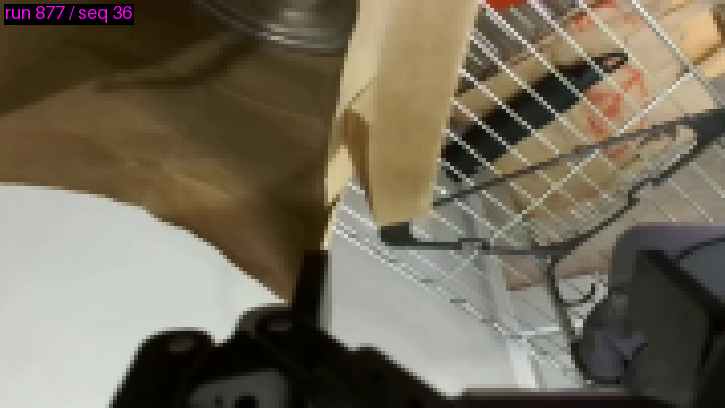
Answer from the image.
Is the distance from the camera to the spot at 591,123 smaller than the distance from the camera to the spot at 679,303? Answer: No.
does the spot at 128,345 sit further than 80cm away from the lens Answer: No.
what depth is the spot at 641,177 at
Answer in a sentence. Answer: The range from the camera to the spot at 641,177 is 70.2cm.
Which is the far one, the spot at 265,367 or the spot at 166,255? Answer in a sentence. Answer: Of the pair the spot at 265,367 and the spot at 166,255, the one farther out is the spot at 166,255.
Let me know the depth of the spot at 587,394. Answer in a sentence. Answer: The z-distance from the camera to the spot at 587,394 is 9.6cm.
